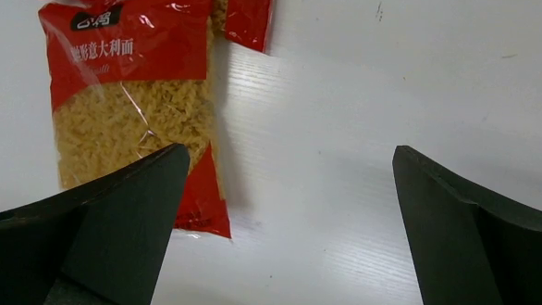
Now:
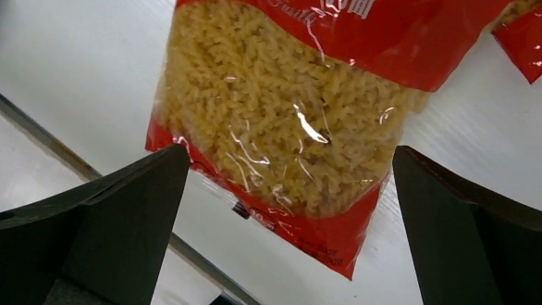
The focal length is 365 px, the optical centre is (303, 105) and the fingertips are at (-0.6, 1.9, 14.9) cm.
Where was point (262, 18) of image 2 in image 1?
[94, 89]
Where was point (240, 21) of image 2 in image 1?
[87, 100]
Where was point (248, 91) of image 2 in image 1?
[104, 136]
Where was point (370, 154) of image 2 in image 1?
[186, 132]
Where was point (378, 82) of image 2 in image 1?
[162, 85]
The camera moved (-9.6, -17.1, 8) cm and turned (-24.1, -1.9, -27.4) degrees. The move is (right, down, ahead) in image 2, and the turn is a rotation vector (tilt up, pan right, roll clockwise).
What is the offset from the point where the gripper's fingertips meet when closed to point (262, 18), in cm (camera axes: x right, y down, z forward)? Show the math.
Match in image 1: (94, 89)
Lens distortion: small
With the camera's turn undone = (94, 89) rotated by (24.1, 1.9, 27.4) degrees = (149, -184)
Parallax in y = -184 - 18 = -202 px
Pixels from centre = -184 - 105 = -289 px
Depth = (focal length * move down - pixels from centre * move ahead) / parallax = (365 * (-17.1) - (-289) * 8) / (-202) = (-6241.5 - (-2312)) / (-202) = -3929.5 / (-202) = 19.5 cm
Right of the camera = (x - centre x) * depth / focal length = (262 - 303) * 19.5 / 365 = -2.2 cm
Down from the camera = (y - centre y) * depth / focal length = (18 - 105) * 19.5 / 365 = -4.6 cm
From the fingertips = (right, down, depth) - fingertips = (-2.2, -4.6, 19.5) - (-0.6, 1.9, 14.9) = (-1.6, -6.5, 4.6) cm
Would the fingertips close on that exact spot? no
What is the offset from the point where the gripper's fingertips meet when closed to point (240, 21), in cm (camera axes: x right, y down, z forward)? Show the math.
Match in image 1: (87, 100)
Lens distortion: small
With the camera's turn undone = (87, 100) rotated by (24.1, 1.9, 27.4) degrees = (138, -174)
Parallax in y = -174 - 21 = -195 px
Pixels from centre = -174 - 105 = -279 px
Depth = (focal length * move down - pixels from centre * move ahead) / parallax = (365 * (-17.1) - (-279) * 8) / (-195) = (-6241.5 - (-2232)) / (-195) = -4009.5 / (-195) = 20.6 cm
Right of the camera = (x - centre x) * depth / focal length = (240 - 303) * 20.6 / 365 = -3.6 cm
Down from the camera = (y - centre y) * depth / focal length = (21 - 105) * 20.6 / 365 = -4.7 cm
From the fingertips = (right, down, depth) - fingertips = (-3.6, -4.7, 20.6) - (-0.6, 1.9, 14.9) = (-3.0, -6.6, 5.7) cm
Would the fingertips close on that exact spot? no
